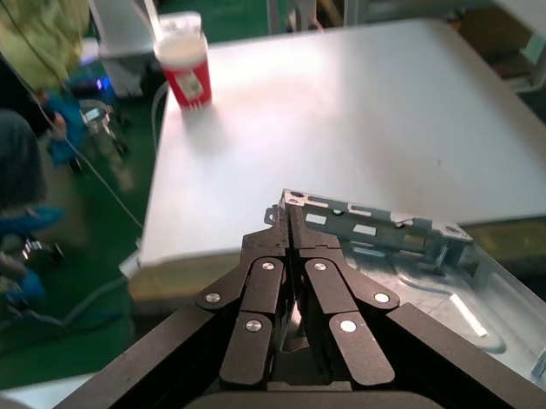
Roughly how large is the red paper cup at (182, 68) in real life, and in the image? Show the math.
True size: about 11.4 cm
Endpoints: (179, 34), (186, 109)
Apparent size = sqrt((186 - 179)^2 + (109 - 34)^2) = 75 px
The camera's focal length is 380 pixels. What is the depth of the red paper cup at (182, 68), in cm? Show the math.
Distance = focal length * true size / apparent size = 380 * 11.4 / 75 = 57.8 cm
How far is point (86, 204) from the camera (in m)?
1.56
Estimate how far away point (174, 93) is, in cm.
59.5
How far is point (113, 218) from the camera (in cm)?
149.6
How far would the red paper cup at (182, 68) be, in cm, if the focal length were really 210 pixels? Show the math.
Distance = focal length * true size / apparent size = 210 * 11.4 / 75 = 31.9 cm
